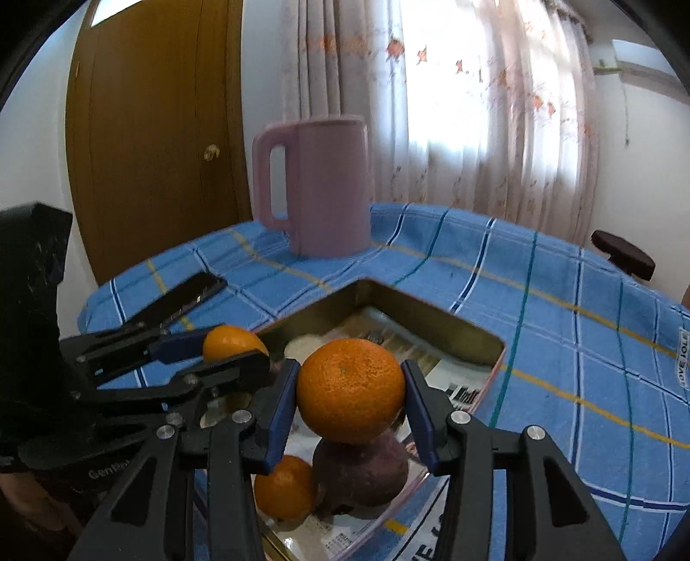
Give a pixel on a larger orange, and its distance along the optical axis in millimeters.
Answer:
(350, 390), 91 millimeters

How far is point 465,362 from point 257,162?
339 millimetres

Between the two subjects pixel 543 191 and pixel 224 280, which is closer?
pixel 224 280

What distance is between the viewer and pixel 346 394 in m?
0.091

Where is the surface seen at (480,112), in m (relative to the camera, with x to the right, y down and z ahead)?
(0.643, -0.896, 0.931)

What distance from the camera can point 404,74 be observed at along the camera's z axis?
738mm

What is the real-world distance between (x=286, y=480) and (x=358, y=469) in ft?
0.119

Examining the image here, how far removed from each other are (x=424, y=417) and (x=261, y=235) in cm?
42.5

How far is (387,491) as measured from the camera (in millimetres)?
95

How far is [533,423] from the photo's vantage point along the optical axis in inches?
5.76

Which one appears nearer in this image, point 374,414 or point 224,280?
point 374,414

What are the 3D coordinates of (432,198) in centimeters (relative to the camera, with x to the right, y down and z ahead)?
(39.4, -46.0, 112.9)

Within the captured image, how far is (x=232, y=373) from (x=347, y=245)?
1.007 feet

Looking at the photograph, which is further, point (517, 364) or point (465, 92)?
point (465, 92)

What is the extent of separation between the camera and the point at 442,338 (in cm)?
21.2

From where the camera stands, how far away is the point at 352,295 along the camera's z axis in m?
0.251

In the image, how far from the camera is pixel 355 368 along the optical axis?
3.83 inches

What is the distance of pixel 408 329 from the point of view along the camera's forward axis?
9.41 inches
